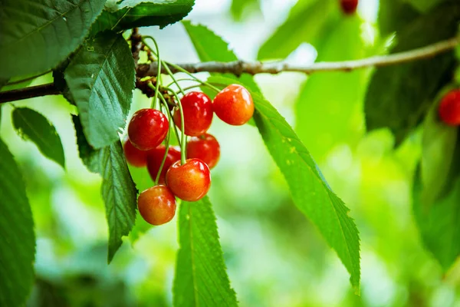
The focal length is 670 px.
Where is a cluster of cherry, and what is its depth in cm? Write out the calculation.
Location: (172, 158)
Opposite edges: (139, 210), (232, 84)
Size in the image = sqrt((232 - 139)^2 + (210 - 84)^2) = 157 px
Real size ≈ 7.5 cm
Distance from the camera = focal length * real size / size in the image = 670 * 7.5 / 157 = 32.0 cm
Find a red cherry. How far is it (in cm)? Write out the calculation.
Location: (189, 179)
Opposite edges: (166, 178), (210, 181)
Size in the image = sqrt((210 - 166)^2 + (181 - 178)^2) = 44 px
Real size ≈ 2.0 cm
Distance from the camera = focal length * real size / size in the image = 670 * 2.0 / 44 = 30.5 cm
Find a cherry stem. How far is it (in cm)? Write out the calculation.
Location: (159, 64)
Opposite edges: (151, 36), (152, 106)
Size in the image = sqrt((152 - 151)^2 + (106 - 36)^2) = 70 px
Real size ≈ 3.4 cm
Distance from the camera = focal length * real size / size in the image = 670 * 3.4 / 70 = 32.5 cm
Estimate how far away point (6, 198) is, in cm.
33.6
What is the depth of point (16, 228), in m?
0.332
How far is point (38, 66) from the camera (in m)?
0.252
